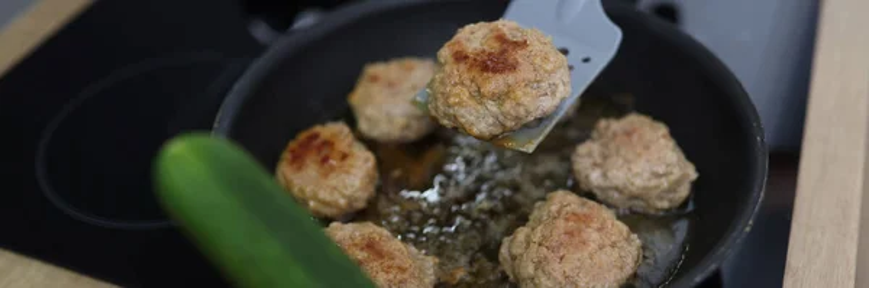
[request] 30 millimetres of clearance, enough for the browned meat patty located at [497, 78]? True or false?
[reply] false
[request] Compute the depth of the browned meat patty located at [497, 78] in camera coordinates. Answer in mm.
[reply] about 530 millimetres
